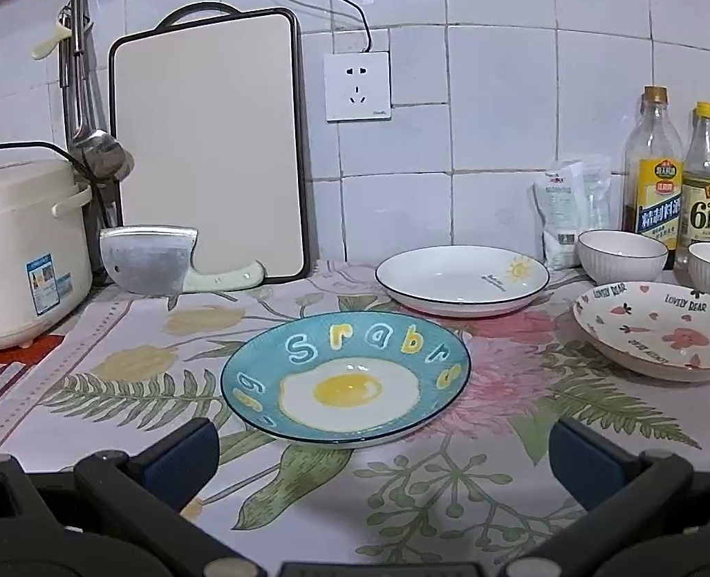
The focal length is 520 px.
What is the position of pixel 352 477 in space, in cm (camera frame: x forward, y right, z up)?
(33.5, -0.3, -12.8)

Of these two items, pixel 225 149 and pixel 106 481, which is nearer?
pixel 106 481

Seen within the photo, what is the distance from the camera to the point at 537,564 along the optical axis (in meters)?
0.059

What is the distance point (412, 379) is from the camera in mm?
436

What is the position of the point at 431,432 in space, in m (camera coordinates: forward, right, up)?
(0.375, 0.057, -0.107)

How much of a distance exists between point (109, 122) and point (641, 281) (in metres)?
0.756

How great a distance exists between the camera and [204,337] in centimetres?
56.1

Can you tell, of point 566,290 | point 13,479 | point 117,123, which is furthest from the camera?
point 117,123

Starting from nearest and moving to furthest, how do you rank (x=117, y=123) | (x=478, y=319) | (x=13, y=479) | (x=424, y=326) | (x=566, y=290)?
1. (x=13, y=479)
2. (x=424, y=326)
3. (x=478, y=319)
4. (x=566, y=290)
5. (x=117, y=123)

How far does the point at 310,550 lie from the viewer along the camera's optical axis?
27.9 cm

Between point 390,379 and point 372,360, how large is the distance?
39mm

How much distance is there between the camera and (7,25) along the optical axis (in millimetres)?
640

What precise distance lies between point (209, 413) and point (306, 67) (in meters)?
0.478

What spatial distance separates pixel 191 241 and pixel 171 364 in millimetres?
243

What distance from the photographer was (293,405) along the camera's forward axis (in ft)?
1.350

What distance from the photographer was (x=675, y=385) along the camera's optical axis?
1.281ft

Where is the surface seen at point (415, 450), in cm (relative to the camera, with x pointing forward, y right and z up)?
(35.6, 4.2, -11.6)

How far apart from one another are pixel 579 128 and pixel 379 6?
1.077 ft

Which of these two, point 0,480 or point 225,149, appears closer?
point 0,480

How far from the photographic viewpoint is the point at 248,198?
26.89 inches

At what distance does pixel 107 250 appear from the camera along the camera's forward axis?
700 millimetres

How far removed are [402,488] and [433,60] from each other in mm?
554

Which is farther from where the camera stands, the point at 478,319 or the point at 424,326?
the point at 478,319
